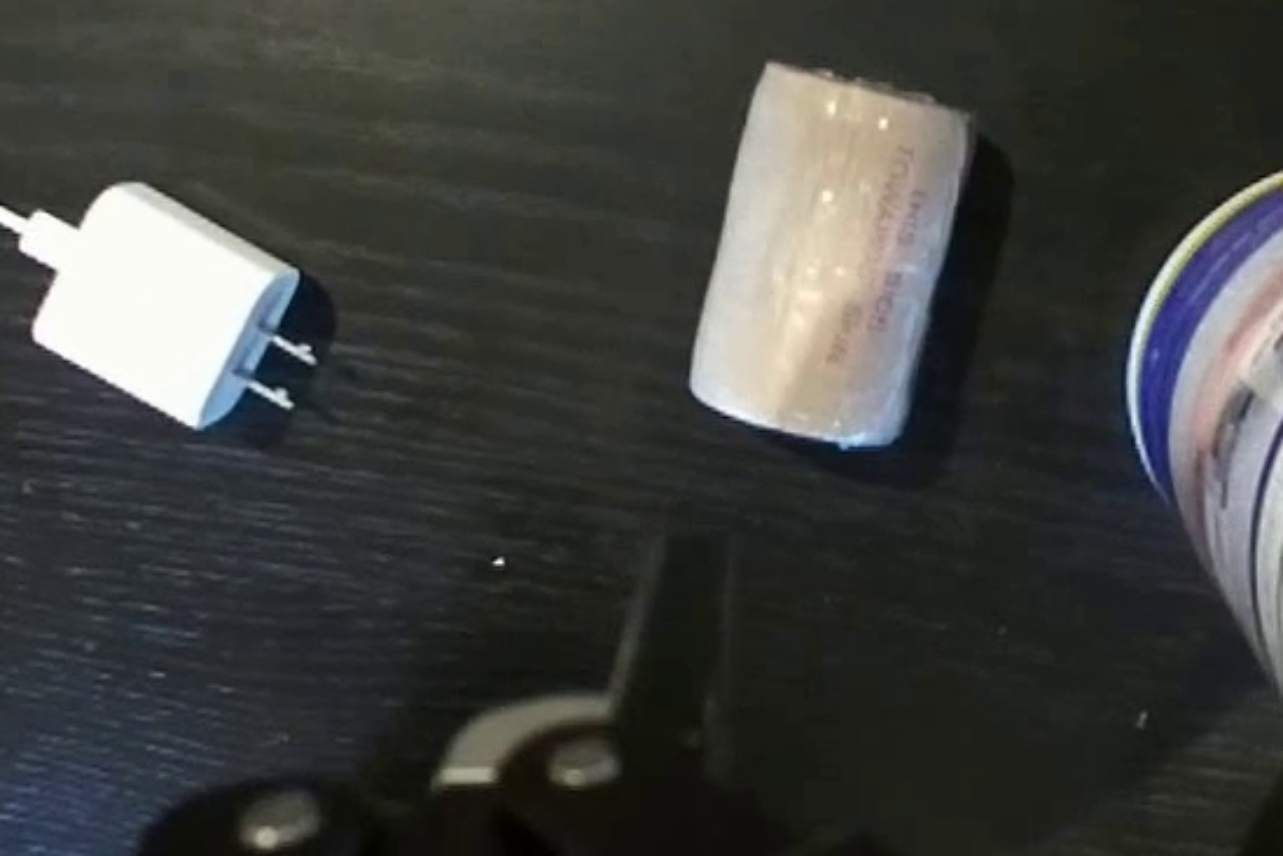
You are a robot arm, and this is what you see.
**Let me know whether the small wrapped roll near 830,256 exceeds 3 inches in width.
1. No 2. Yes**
1

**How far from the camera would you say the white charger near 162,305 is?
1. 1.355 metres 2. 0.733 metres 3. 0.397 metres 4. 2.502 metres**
3

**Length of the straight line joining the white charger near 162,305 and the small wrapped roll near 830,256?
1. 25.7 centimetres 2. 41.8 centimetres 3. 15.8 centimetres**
3

